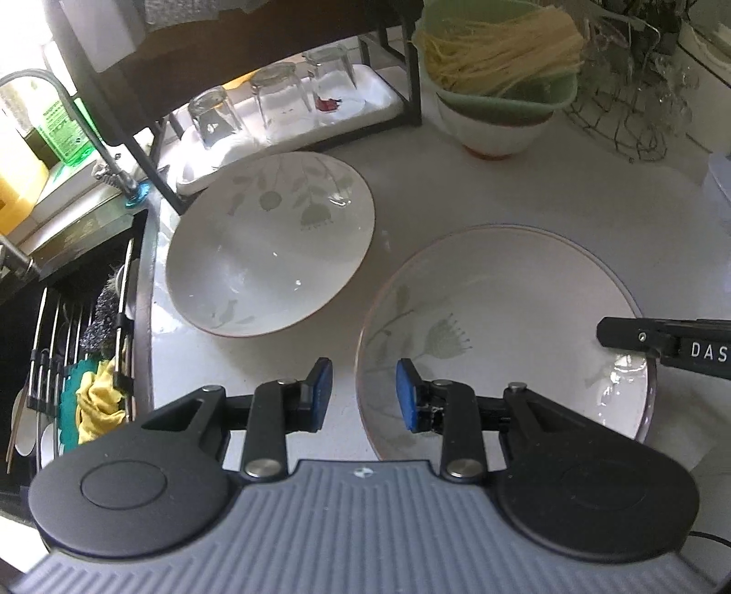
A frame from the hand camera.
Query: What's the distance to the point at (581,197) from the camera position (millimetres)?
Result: ~277 millimetres
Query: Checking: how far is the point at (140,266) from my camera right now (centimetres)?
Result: ~31.4 centimetres
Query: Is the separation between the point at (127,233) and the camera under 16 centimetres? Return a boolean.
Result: false
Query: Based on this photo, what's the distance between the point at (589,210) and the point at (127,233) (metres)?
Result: ~0.516 metres
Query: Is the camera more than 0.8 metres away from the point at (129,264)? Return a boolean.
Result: false
